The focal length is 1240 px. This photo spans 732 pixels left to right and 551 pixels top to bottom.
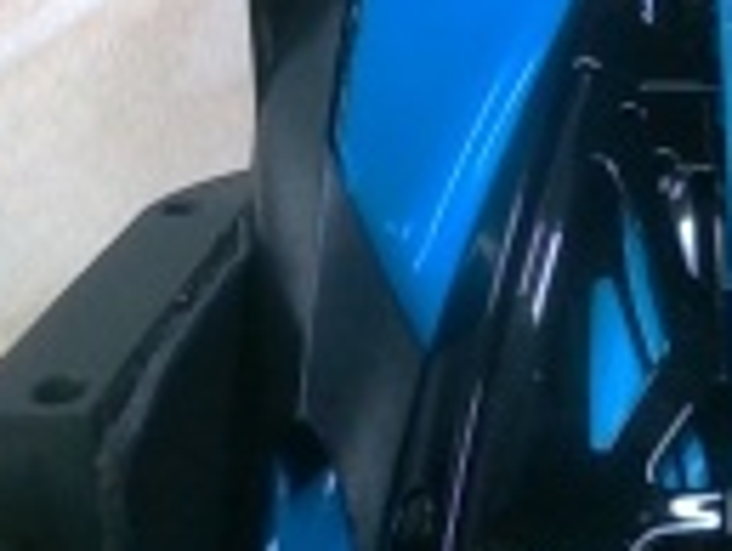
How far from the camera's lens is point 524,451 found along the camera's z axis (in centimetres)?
7.4

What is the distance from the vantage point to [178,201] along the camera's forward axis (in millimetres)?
90

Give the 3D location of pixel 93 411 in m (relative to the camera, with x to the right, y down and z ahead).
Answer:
(-0.013, 0.007, 0.065)

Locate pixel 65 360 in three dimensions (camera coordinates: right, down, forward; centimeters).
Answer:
(-1.6, 0.4, 7.0)

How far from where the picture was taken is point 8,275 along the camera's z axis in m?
0.119

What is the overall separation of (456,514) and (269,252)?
0.065 feet

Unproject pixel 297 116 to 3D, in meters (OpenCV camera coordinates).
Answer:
(-0.004, -0.010, 0.080)

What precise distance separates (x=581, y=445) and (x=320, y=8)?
0.033m

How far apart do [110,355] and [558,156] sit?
29 millimetres

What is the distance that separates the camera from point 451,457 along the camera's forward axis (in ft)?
0.243

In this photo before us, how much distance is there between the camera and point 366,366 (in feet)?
0.248

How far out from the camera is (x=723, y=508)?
7.0 centimetres

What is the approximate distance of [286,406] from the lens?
7.6cm

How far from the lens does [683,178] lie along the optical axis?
0.250 feet

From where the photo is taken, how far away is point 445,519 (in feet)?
0.241
